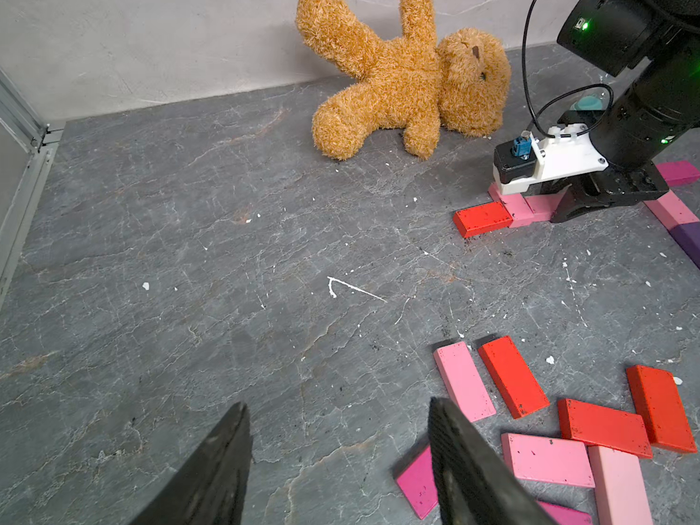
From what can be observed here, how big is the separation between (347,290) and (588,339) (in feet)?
0.771

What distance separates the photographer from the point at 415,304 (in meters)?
0.331

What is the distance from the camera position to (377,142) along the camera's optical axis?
0.455 metres

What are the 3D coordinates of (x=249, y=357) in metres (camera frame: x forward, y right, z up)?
(0.302, -0.095, -0.084)

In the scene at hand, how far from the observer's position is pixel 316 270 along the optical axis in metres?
0.349

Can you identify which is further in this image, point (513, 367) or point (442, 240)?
point (442, 240)

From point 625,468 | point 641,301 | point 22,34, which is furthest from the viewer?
point 22,34

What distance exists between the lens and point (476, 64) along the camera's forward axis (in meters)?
0.392

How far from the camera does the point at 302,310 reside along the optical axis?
0.326 metres

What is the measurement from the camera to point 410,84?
41.6 centimetres

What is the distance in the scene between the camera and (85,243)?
36.5 cm

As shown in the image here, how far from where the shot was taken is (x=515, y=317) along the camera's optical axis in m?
0.325

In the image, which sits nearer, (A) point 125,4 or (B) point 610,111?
(B) point 610,111

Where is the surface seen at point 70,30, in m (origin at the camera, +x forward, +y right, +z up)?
(0.424, -0.402, 0.312)

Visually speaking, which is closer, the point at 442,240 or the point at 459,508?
the point at 459,508

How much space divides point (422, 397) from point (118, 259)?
0.355 m

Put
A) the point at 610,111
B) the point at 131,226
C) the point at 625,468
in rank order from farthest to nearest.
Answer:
the point at 131,226 → the point at 610,111 → the point at 625,468

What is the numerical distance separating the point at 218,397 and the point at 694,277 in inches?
19.45

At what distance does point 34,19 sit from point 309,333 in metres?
0.557

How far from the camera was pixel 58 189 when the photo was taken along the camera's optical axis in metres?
0.408

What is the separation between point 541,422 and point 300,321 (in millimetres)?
227

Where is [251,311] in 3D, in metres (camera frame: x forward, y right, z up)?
(0.326, -0.102, -0.046)

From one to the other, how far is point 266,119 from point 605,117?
0.424 meters
